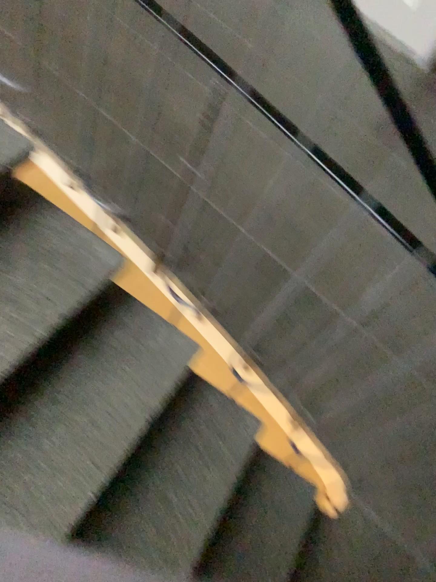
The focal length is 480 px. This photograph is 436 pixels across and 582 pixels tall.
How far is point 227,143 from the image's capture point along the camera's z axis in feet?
8.78

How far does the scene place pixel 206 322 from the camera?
2.03 m

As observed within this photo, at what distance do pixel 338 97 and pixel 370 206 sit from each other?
1063mm

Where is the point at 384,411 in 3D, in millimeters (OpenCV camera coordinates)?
(707, 536, 2035)

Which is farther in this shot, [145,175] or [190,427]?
[145,175]

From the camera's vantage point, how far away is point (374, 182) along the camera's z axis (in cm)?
292

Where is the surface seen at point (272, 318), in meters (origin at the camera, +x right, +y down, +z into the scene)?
(0.23, 0.14, 2.00)

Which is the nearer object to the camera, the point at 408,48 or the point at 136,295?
the point at 136,295

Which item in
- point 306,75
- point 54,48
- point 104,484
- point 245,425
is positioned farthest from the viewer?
point 306,75

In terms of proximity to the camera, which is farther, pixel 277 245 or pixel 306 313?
pixel 277 245

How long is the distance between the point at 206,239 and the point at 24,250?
115 centimetres

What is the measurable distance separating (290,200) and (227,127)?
589mm

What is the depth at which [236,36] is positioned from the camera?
3330 millimetres

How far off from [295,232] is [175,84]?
1.18 metres

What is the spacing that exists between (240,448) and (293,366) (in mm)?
586

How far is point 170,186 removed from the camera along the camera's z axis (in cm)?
235

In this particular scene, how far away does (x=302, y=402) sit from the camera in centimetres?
193

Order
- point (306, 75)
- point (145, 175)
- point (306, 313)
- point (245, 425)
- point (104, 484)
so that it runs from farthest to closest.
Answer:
point (306, 75) → point (145, 175) → point (306, 313) → point (245, 425) → point (104, 484)

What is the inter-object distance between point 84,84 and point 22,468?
2.19 m

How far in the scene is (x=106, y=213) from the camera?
1.80 meters

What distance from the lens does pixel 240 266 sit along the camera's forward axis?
2168 millimetres

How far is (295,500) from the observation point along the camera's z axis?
5.03 ft

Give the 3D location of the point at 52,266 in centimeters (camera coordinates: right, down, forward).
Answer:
(-41, -5, 118)
